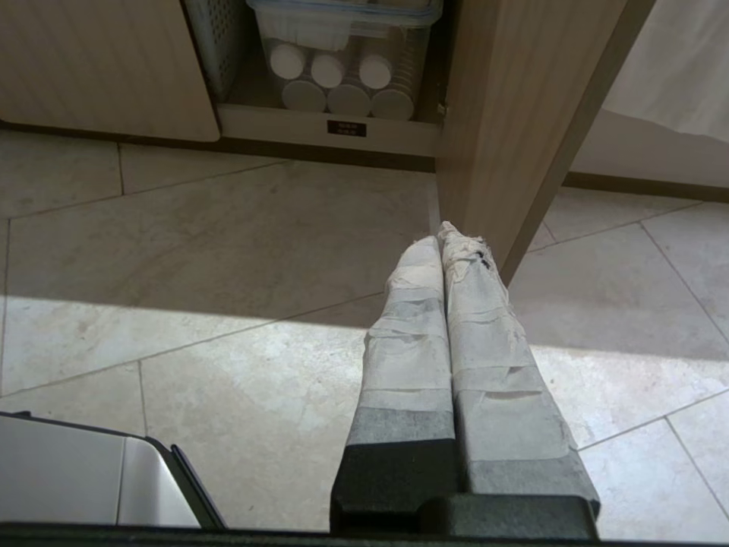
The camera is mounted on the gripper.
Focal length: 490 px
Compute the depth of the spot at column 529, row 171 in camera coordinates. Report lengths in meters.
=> approximately 0.385 m
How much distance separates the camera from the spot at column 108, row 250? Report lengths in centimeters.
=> approximately 84.8 cm
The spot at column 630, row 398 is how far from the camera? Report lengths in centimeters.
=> approximately 71.9 cm
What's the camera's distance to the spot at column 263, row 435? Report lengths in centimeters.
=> approximately 68.4 cm
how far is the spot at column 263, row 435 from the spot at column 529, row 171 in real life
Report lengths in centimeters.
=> approximately 50.6 cm
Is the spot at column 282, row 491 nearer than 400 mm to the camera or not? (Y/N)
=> N
